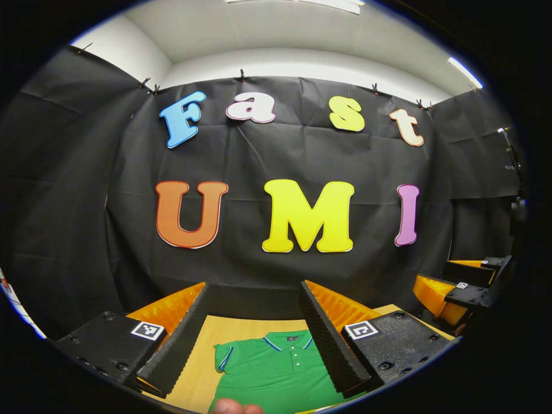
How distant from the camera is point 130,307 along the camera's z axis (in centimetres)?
25.1

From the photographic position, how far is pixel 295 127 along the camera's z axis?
31.7 centimetres

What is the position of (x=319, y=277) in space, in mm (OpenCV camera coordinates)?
(79, 140, 297)

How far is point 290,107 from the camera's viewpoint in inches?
12.79

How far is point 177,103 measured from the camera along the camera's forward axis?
314 millimetres

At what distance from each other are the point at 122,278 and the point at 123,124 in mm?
397

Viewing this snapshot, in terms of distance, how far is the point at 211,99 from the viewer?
32.0 centimetres

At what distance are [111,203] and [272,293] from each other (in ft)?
1.233

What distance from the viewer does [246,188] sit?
29.8 centimetres

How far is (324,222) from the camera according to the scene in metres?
0.302

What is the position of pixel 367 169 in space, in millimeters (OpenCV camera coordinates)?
(177, -82, 318)

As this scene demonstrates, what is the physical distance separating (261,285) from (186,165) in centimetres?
27.6

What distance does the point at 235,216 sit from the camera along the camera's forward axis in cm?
29.3

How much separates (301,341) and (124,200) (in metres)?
0.429

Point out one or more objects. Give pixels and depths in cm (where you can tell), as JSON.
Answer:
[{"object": "bench", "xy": [232, 330], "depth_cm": 23.2}, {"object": "shirt", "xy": [275, 370]}]
